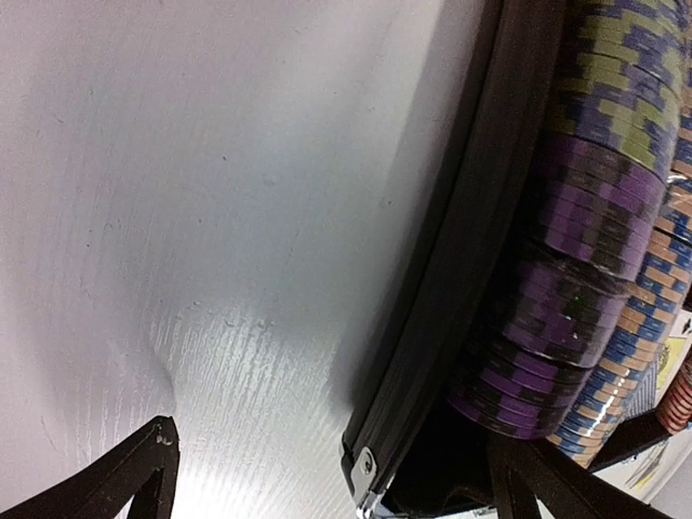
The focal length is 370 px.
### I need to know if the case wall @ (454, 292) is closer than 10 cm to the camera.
Yes

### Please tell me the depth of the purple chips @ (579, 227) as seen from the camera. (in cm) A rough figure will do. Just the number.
6

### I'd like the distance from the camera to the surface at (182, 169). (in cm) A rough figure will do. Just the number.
8

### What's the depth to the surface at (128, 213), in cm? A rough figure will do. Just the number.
8

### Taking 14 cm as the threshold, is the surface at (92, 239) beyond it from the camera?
No

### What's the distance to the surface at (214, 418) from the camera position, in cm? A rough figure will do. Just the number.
11

